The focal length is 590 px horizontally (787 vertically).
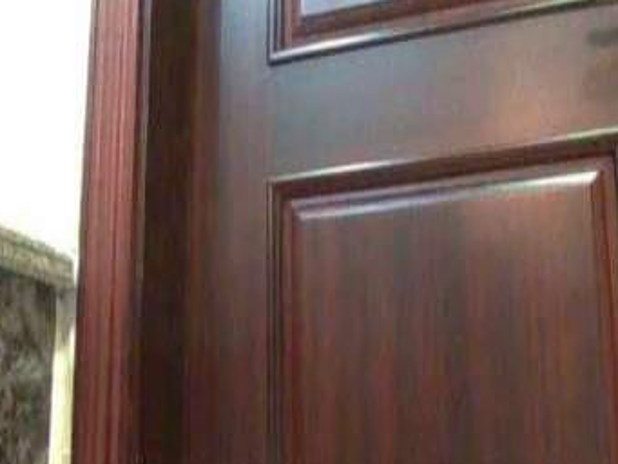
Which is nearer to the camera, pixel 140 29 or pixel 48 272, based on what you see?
pixel 48 272

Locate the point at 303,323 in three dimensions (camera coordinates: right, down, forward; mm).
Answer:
(-5, 85, 735)

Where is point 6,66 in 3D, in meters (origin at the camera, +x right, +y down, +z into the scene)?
(-0.400, -0.164, 0.853)

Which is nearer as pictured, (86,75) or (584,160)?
(584,160)

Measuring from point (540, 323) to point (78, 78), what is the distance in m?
0.620

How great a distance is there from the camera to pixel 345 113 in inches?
30.09

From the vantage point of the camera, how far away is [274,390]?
731mm

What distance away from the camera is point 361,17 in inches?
30.80

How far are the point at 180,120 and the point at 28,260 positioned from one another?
23.9cm

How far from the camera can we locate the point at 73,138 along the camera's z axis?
2.573 ft

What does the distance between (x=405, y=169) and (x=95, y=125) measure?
37.4cm

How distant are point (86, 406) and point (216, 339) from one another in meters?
0.163

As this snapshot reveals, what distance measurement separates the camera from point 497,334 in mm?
651

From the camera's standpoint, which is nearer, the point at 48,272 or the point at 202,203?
the point at 48,272

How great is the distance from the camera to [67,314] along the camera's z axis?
71.2 centimetres

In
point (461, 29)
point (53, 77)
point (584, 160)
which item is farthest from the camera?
point (53, 77)

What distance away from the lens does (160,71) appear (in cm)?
78.0

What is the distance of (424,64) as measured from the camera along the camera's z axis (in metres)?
0.739

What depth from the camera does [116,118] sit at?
0.741 meters

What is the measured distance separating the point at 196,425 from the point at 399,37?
44.8cm

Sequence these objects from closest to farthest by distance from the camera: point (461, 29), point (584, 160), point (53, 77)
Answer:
1. point (584, 160)
2. point (461, 29)
3. point (53, 77)

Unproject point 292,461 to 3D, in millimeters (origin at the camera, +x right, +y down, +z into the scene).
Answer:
(-19, 208, 708)

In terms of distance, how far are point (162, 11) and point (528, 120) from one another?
470 millimetres
